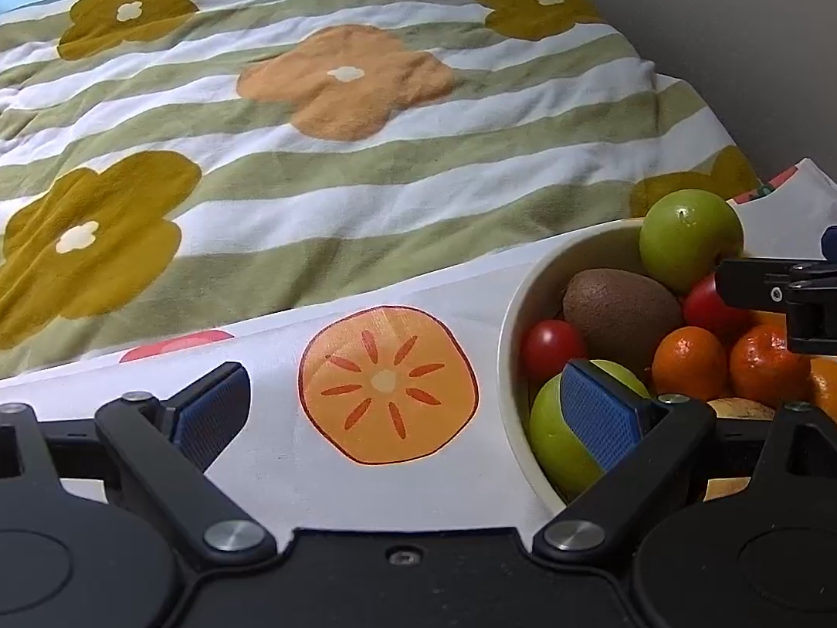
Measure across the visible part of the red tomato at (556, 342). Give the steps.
Real size: about 2.9 cm
Edges: (522, 362), (577, 331)
Size in pixels = sqrt((577 - 522)^2 + (362 - 331)^2) = 63 px
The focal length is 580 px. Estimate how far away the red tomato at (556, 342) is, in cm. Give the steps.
Depth = focal length * real size / size in pixels = 580 * 2.9 / 63 = 26.7 cm
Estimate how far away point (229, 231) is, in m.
0.548
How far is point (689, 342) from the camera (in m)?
0.220
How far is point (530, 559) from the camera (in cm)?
5.9
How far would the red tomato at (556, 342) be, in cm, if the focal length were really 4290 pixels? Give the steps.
Depth = focal length * real size / size in pixels = 4290 * 2.9 / 63 = 197.5 cm
